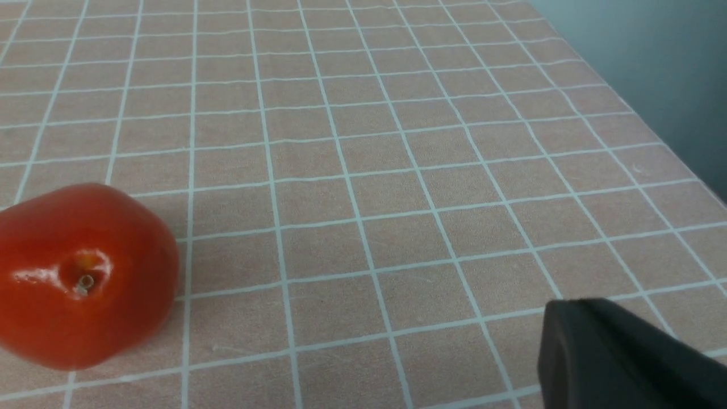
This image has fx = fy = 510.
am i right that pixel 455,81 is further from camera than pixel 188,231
yes

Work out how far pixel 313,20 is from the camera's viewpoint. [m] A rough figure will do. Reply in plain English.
0.46m.

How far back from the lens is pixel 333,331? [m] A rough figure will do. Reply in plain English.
It's roughly 0.25m from the lens.

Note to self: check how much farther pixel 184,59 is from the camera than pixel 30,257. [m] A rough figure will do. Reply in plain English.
Looks like 0.23m.

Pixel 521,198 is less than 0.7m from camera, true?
yes

